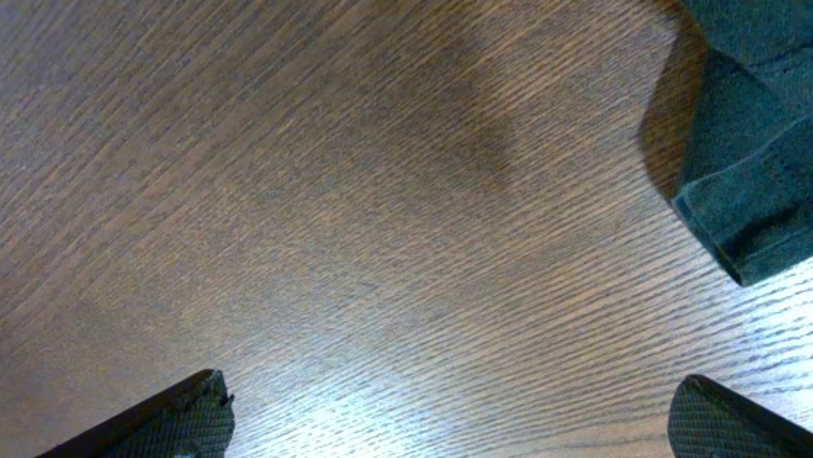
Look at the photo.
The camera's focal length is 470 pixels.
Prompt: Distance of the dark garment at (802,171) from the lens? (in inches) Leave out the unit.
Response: 4.8

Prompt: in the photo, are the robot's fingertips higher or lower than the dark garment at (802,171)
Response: Lower.

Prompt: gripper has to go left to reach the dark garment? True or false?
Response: False.

